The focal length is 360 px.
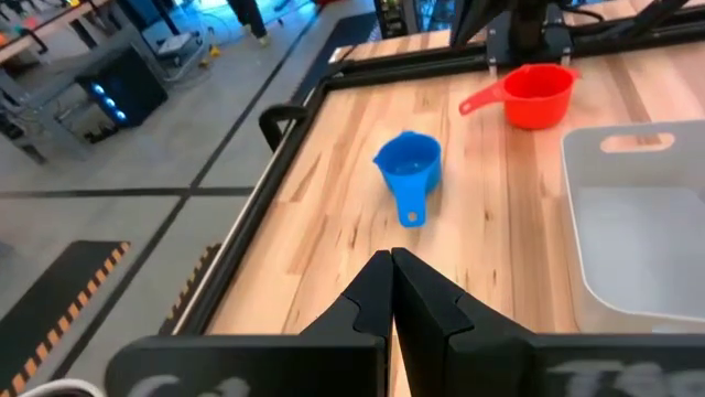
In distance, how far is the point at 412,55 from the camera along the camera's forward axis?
26.84 inches

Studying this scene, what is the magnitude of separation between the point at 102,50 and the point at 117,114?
592mm

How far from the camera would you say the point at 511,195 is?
41.5 cm

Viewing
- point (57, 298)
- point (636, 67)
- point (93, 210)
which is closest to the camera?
point (636, 67)

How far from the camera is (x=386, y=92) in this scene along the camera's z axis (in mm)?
652

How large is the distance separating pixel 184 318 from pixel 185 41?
4135mm

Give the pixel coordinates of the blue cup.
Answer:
[410,167]

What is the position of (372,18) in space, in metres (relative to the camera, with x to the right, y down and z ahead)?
(0.154, -1.658, 3.195)

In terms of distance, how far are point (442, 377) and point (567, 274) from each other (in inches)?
13.08

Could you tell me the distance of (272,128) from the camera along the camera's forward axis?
0.66 metres

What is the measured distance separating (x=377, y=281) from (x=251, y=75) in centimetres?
333.1

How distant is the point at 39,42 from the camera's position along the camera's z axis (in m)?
2.48

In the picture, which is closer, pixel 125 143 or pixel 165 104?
pixel 125 143

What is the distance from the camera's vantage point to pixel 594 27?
574 millimetres

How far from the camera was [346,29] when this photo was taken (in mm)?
3192

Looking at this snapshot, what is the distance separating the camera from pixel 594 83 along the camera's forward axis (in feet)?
1.68

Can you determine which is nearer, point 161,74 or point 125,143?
point 125,143

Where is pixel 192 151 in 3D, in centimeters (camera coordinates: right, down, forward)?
(-113.2, -35.2, 245.8)
